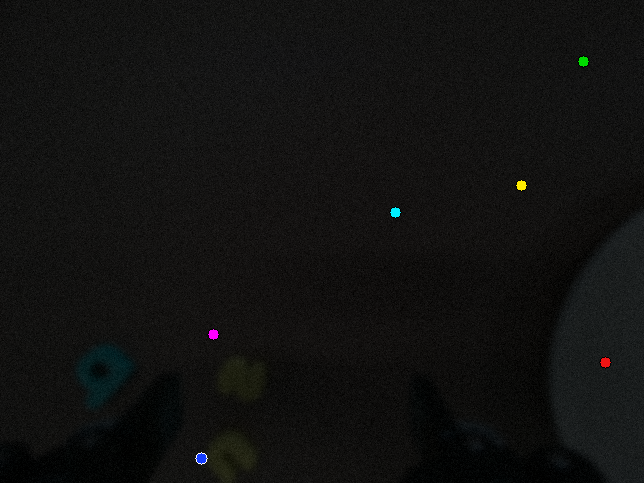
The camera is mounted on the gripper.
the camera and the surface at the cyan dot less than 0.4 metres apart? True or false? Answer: True.
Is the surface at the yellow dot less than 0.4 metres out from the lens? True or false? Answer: True.
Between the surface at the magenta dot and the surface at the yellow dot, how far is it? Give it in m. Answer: 0.179 metres.
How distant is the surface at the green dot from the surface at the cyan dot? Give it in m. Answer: 0.116 metres.
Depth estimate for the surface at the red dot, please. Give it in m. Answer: 0.206 metres.
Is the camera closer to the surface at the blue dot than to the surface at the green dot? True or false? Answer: False.
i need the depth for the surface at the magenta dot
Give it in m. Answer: 0.211 metres.
